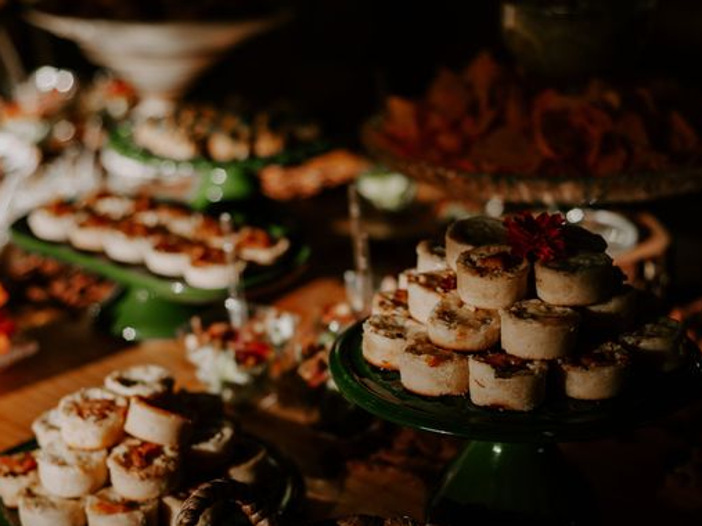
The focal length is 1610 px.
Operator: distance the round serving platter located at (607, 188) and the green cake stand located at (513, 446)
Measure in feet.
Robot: 0.9
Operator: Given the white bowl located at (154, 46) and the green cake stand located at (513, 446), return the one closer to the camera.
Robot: green cake stand
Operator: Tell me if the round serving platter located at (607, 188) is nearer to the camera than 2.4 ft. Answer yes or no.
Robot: No
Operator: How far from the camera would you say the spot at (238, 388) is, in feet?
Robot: 4.4
